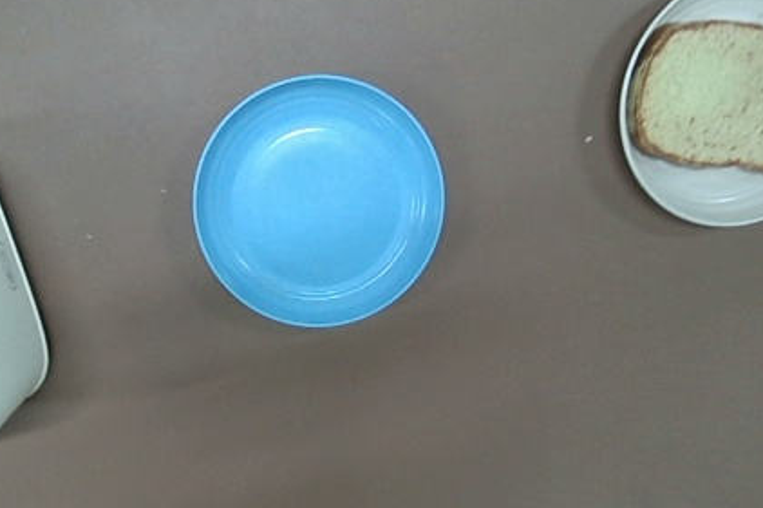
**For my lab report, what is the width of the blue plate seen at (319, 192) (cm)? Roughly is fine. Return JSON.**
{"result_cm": 20}

